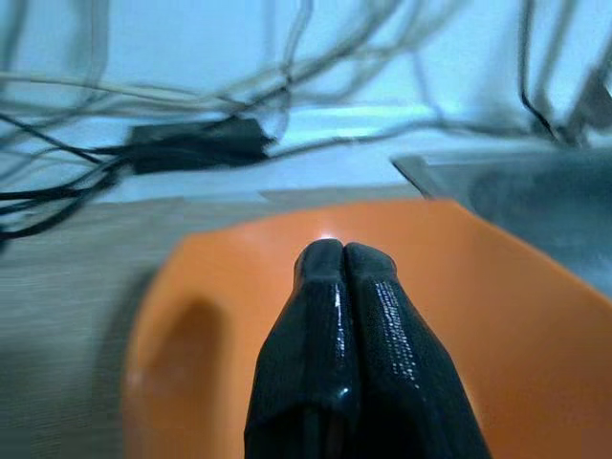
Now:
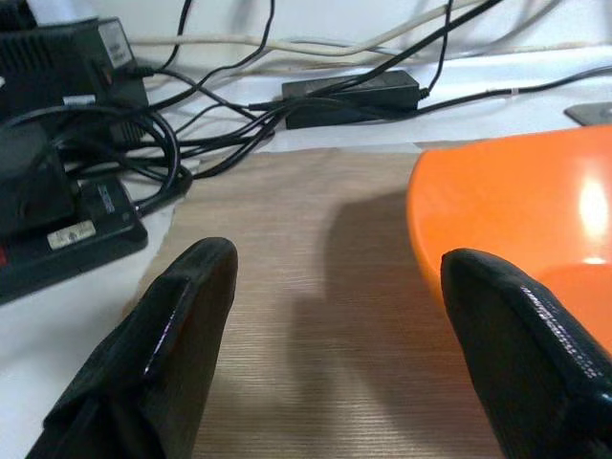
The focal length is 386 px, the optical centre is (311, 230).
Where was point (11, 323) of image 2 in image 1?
out of view
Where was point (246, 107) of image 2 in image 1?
[90, 151]
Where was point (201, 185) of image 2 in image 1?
[22, 245]
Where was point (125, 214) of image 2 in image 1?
out of view
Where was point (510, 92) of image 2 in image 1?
[351, 141]
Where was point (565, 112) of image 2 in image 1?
[393, 163]
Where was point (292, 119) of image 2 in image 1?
[139, 165]
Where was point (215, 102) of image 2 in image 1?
[53, 145]
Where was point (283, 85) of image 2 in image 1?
[133, 128]
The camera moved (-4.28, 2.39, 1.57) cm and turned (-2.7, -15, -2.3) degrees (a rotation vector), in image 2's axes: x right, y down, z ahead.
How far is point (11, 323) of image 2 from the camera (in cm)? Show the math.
Match in image 1: out of view, so can't triangulate
Depth by eye ~ 20.3 cm
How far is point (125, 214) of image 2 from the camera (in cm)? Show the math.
Match in image 1: out of view, so can't triangulate
Depth by eye ~ 23.7 cm
